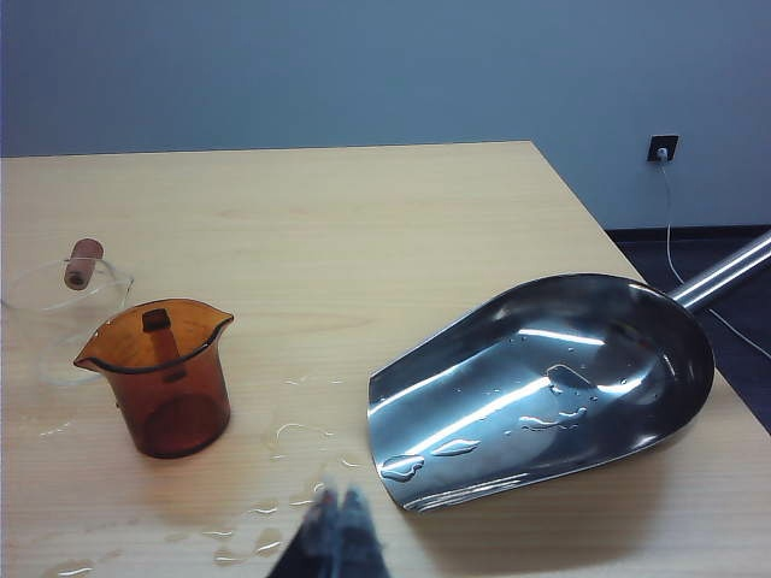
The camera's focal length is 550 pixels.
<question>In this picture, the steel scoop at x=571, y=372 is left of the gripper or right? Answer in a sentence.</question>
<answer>To bring the tool in line with the steel scoop at x=571, y=372, nudge it right.</answer>
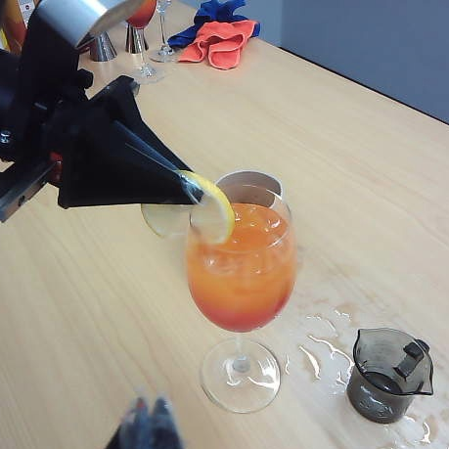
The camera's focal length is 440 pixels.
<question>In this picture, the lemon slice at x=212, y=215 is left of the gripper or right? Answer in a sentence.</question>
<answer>To bring the tool in line with the lemon slice at x=212, y=215, nudge it right.</answer>
